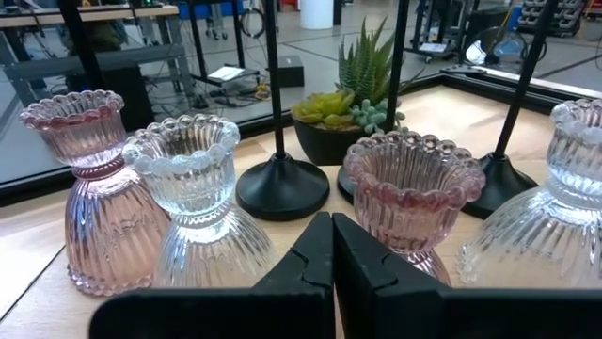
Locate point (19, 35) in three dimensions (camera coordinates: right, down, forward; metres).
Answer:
(-2.254, -1.085, 2.394)

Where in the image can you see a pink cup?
[414,193]

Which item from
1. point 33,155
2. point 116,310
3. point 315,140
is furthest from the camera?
point 33,155

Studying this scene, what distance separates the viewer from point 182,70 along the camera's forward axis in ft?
9.960

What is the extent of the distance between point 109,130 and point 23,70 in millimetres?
3222

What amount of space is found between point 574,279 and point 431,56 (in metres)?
3.858

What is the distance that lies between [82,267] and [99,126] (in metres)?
0.078

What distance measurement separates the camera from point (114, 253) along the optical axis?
0.513 feet

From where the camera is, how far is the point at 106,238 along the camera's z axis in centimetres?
15.5

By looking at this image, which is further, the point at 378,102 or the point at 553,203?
the point at 378,102

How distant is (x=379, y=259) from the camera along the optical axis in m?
0.071

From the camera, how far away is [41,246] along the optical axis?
251 millimetres

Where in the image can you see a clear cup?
(193,188)

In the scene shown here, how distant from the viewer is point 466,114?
0.469 metres

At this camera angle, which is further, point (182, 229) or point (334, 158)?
point (334, 158)

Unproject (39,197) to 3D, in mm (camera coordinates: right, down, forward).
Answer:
(-274, 26, 311)

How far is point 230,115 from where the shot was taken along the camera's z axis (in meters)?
2.819

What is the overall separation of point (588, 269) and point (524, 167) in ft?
0.483

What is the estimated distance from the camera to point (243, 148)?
39.0 cm
